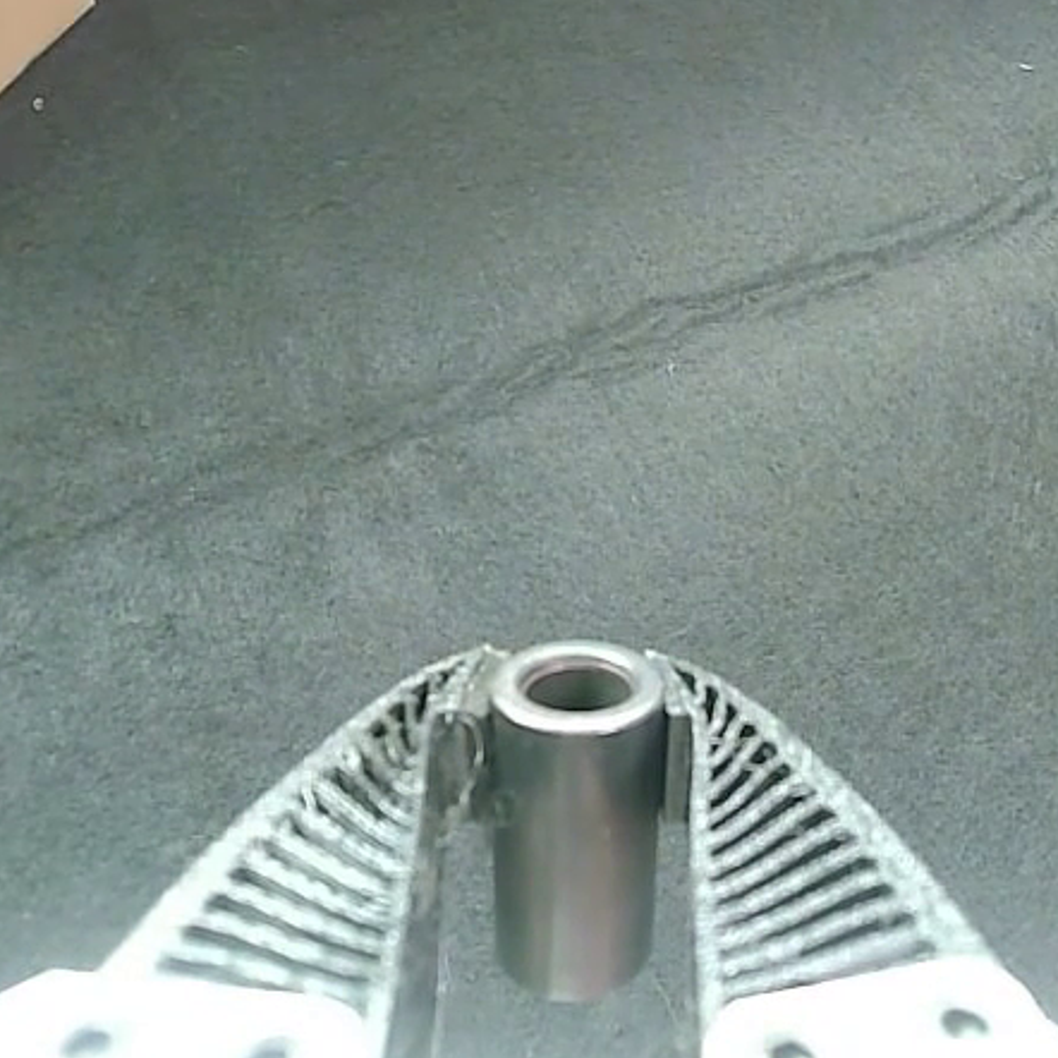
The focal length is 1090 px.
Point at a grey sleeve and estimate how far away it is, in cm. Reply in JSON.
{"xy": [575, 846], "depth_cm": 12.1}
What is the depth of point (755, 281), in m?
0.31
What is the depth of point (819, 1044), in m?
0.07
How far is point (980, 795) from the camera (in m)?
0.24
